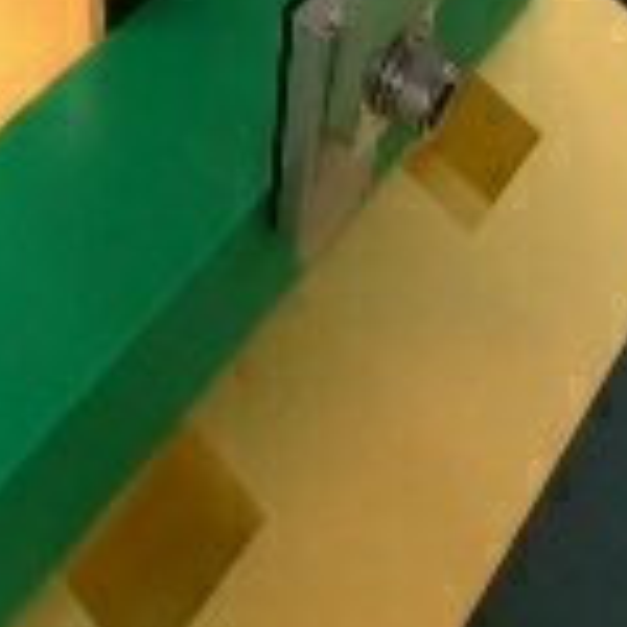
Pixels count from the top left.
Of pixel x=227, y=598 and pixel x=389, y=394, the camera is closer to pixel x=227, y=598.
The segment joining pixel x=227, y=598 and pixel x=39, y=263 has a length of 2.3 inches.
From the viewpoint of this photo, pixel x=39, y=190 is 4.9 inches away.
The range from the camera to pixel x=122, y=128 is 5.2 inches.
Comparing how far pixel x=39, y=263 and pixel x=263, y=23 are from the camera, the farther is pixel x=263, y=23.
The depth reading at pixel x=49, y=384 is 4.4 inches.
